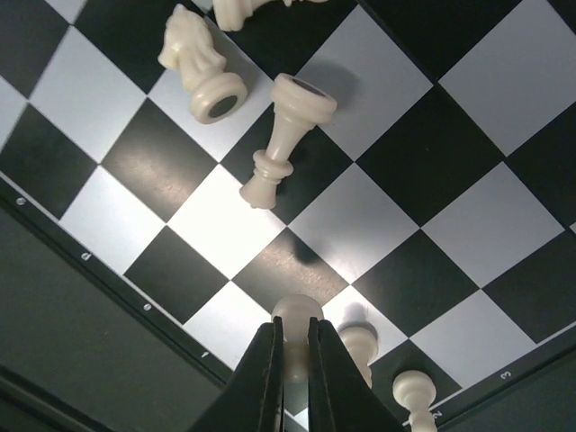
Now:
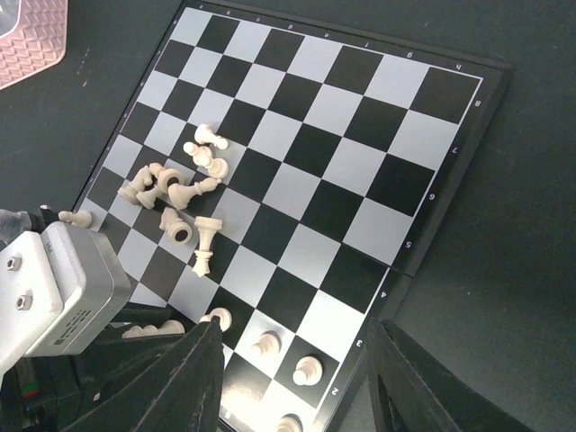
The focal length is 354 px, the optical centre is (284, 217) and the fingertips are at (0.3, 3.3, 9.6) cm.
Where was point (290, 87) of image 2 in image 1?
out of view
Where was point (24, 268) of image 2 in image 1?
out of view
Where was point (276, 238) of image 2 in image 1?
[441, 175]
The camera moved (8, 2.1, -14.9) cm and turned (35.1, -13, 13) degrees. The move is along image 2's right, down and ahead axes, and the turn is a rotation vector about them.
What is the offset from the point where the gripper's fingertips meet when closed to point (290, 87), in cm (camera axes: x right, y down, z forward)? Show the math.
Match in image 1: out of view, so can't triangulate
Depth by eye: about 25.7 cm
Right of the camera = (x - centre x) * depth / focal length = (290 - 284) * 25.7 / 354 = 0.4 cm
Down from the camera = (y - centre y) * depth / focal length = (87 - 217) * 25.7 / 354 = -9.4 cm
Offset = (right, down, depth) - fingertips = (0.4, -9.4, 25.7) - (0.3, 3.3, 9.6) = (0.1, -12.7, 16.1) cm
Between the fingers? no
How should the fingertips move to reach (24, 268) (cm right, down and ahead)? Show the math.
Match in image 1: out of view, so can't triangulate
Depth by eye: about 13.2 cm
Right of the camera = (x - centre x) * depth / focal length = (24 - 284) * 13.2 / 354 = -9.7 cm
Down from the camera = (y - centre y) * depth / focal length = (268 - 217) * 13.2 / 354 = 1.9 cm
Offset = (right, down, depth) - fingertips = (-9.7, 1.9, 13.2) - (0.3, 3.3, 9.6) = (-10.0, -1.4, 3.6) cm
Between the fingers? no
